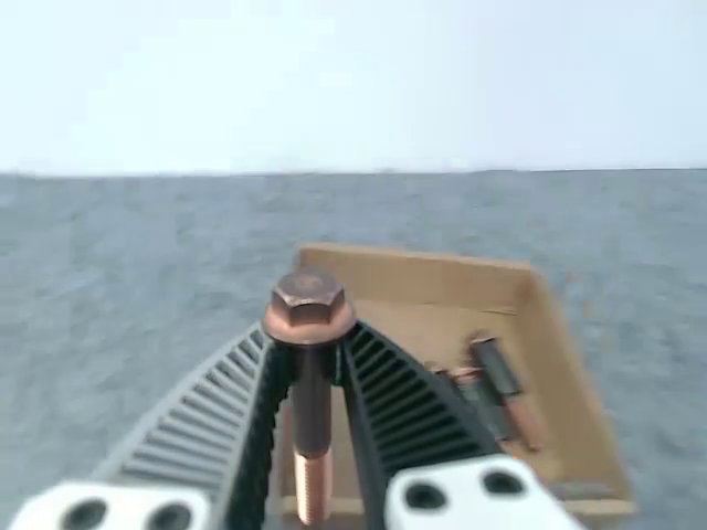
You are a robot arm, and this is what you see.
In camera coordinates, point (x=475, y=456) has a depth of 8.3 cm.
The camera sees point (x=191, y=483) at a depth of 7.7 cm.
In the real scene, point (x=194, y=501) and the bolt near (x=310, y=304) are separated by 4.6 cm, point to point.
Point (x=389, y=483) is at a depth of 8.0 cm.
